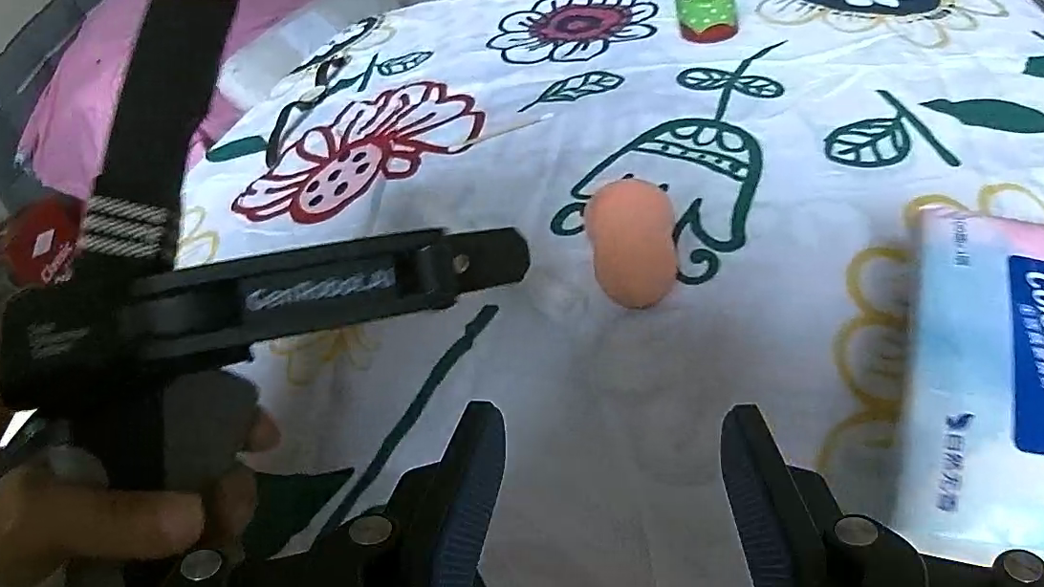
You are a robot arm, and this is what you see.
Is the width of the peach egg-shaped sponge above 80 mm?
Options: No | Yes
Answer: No
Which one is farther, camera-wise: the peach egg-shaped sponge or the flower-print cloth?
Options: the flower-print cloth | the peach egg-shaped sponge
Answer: the flower-print cloth
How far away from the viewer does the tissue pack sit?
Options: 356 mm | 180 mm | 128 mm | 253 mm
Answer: 128 mm
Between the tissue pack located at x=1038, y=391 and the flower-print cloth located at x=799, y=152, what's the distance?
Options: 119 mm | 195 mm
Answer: 195 mm
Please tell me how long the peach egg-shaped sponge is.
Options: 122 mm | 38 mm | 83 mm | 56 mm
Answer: 56 mm
